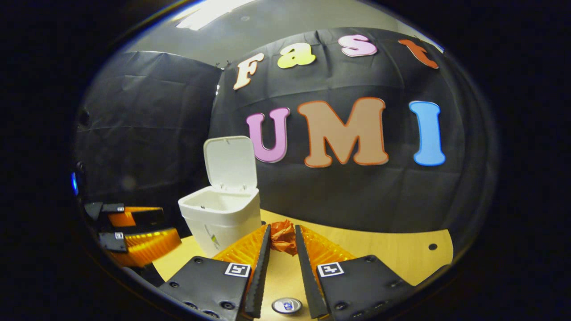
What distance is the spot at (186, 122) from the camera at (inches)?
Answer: 32.2
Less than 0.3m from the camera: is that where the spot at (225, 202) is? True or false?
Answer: false
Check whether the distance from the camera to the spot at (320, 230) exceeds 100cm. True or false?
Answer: false
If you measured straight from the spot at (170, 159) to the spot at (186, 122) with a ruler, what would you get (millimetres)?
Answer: 316
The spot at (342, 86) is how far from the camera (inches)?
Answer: 18.8
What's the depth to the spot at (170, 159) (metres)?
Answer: 0.818
